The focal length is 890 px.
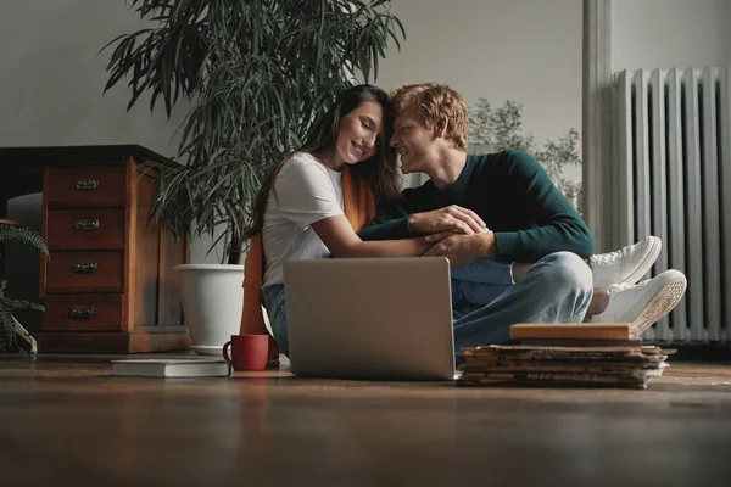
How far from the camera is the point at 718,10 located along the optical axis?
4250 millimetres

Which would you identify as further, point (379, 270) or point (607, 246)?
point (607, 246)

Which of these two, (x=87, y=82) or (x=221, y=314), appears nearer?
(x=221, y=314)

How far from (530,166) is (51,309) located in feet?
7.62

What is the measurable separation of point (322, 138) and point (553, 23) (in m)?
2.65

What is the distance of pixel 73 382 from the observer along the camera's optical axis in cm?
186

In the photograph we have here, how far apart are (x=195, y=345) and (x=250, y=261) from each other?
1.33 m

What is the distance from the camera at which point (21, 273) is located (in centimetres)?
453

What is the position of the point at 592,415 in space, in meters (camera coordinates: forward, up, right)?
(1.21, -0.23, 0.31)

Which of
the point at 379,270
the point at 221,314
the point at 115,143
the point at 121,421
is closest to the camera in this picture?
the point at 121,421

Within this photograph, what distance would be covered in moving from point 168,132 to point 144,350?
1.25 metres

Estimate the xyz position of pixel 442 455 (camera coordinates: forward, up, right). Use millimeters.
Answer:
(838, -200, 73)

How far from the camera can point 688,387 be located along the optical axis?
6.00 feet

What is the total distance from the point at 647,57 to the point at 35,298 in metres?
3.23

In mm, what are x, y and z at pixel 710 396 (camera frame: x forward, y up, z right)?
(1613, -277, 625)

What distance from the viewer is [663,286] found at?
9.89 feet

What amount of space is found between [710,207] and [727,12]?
97 centimetres

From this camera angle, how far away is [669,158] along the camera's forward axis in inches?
162

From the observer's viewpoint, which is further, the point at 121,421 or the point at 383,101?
the point at 383,101

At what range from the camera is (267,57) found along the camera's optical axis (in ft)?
12.1

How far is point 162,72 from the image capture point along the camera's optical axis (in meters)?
3.81

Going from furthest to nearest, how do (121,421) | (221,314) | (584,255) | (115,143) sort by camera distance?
(115,143), (221,314), (584,255), (121,421)

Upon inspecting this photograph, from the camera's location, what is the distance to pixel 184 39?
3.87 m
